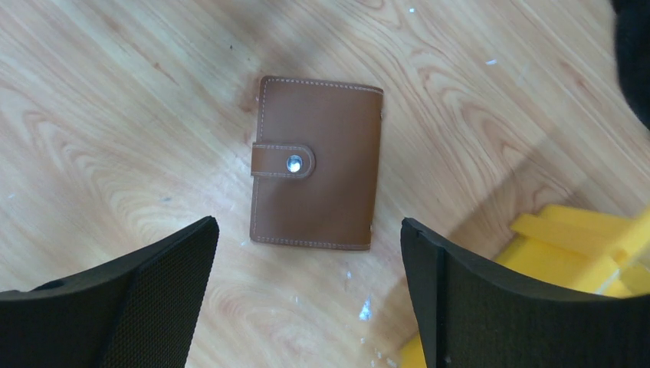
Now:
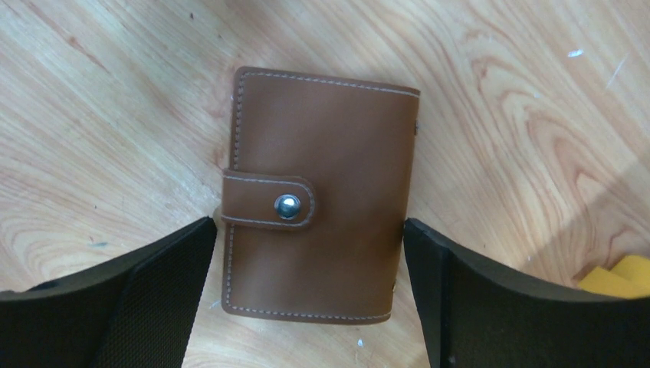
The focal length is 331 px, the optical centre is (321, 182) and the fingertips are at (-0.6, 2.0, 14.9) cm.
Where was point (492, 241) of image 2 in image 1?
[444, 197]
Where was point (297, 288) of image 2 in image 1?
[302, 222]
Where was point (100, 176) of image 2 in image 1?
[168, 152]
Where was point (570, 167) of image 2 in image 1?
[496, 141]
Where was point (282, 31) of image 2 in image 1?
[289, 54]
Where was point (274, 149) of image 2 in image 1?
[286, 128]
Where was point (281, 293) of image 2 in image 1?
[291, 226]
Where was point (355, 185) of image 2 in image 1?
[338, 149]
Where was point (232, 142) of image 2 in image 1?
[259, 124]
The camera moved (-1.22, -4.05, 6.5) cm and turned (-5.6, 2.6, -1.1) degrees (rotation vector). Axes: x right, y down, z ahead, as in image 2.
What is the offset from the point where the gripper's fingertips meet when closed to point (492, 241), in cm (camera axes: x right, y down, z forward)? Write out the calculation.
Match in image 1: (444, 197)
Lens distortion: small
With the camera's turn undone = (444, 197) rotated by (5.6, -2.6, 1.1) degrees = (427, 167)
Disparity in y = 167 - 241 = -74 px
Pixels from centre = 167 - 182 = -15 px
Depth = (focal length * move down - pixels from centre * move ahead) / disparity = (331 * (-4.05) - (-15) * 6.5) / (-74) = (-1340.55 - (-97.5)) / (-74) = -1243.05 / (-74) = 16.8 cm
Right of the camera = (x - centre x) * depth / focal length = (492 - 321) * 16.8 / 331 = 8.7 cm
Down from the camera = (y - centre y) * depth / focal length = (241 - 182) * 16.8 / 331 = 3.0 cm
From the fingertips = (right, down, depth) - fingertips = (8.7, 3.0, 16.8) - (-0.6, 2.0, 14.9) = (9.3, 1.0, 1.9) cm
Between the fingers? no
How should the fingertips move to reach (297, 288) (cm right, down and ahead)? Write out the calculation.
Match in image 1: (302, 222)
Lens distortion: small
With the camera's turn undone = (302, 222) rotated by (5.6, -2.6, 1.1) degrees = (287, 189)
Disparity in y = 189 - 288 = -99 px
Pixels from centre = 189 - 182 = 7 px
Depth = (focal length * move down - pixels from centre * move ahead) / disparity = (331 * (-4.05) - 7 * 6.5) / (-99) = (-1340.55 - 45.5) / (-99) = -1386.05 / (-99) = 14.0 cm
Right of the camera = (x - centre x) * depth / focal length = (297 - 321) * 14.0 / 331 = -1.0 cm
Down from the camera = (y - centre y) * depth / focal length = (288 - 182) * 14.0 / 331 = 4.5 cm
From the fingertips = (right, down, depth) - fingertips = (-1.0, 4.5, 14.0) - (-0.6, 2.0, 14.9) = (-0.4, 2.5, -0.9) cm
Between the fingers? maybe
